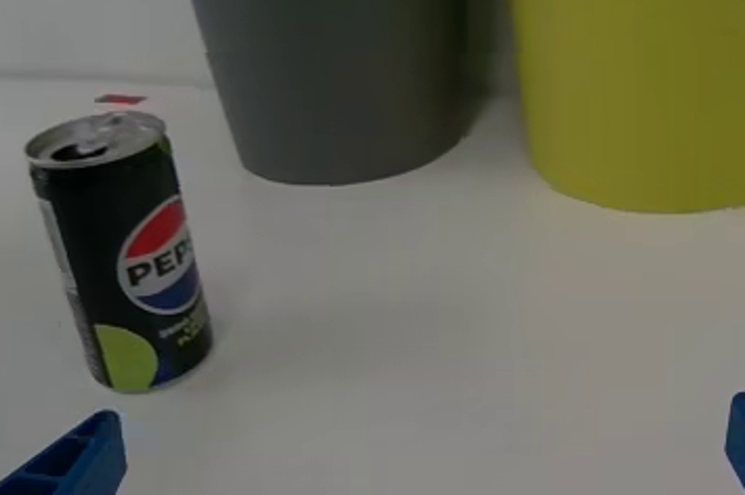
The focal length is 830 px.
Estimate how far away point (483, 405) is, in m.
0.31
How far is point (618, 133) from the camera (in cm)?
42.7
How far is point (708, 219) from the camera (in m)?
0.43
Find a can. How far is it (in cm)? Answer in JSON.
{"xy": [114, 212], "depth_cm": 29.9}
